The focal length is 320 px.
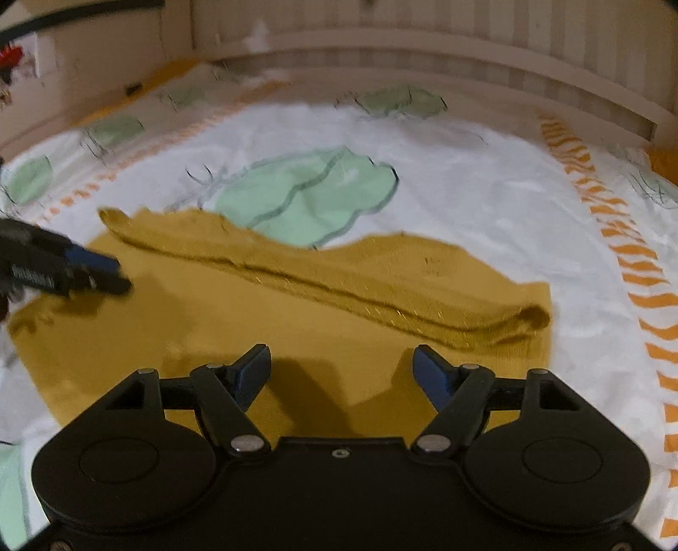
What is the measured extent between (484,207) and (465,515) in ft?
1.016

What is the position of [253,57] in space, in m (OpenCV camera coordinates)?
(-0.324, -0.794, 0.912)

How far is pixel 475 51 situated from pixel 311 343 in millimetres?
944

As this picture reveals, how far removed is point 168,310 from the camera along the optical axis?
193 millimetres

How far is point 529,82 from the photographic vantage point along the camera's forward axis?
2.255 ft

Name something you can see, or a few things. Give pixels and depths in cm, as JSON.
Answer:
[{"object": "pale wooden slatted bed rail", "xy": [423, 59], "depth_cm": 77.2}, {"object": "white bedsheet", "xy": [487, 182], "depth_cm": 34.9}]

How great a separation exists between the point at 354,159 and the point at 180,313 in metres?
0.310

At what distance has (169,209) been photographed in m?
0.345

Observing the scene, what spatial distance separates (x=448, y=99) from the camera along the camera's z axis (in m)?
0.693

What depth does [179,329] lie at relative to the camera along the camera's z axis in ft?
0.591

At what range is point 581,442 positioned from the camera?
0.151 feet

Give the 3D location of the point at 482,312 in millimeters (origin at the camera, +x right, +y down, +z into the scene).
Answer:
(77, 19, 162)

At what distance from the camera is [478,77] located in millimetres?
747

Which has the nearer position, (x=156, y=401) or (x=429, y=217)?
(x=156, y=401)

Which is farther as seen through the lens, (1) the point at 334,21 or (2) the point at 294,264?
(1) the point at 334,21

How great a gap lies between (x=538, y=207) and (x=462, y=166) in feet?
0.411

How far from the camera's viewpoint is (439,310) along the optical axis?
0.554 feet
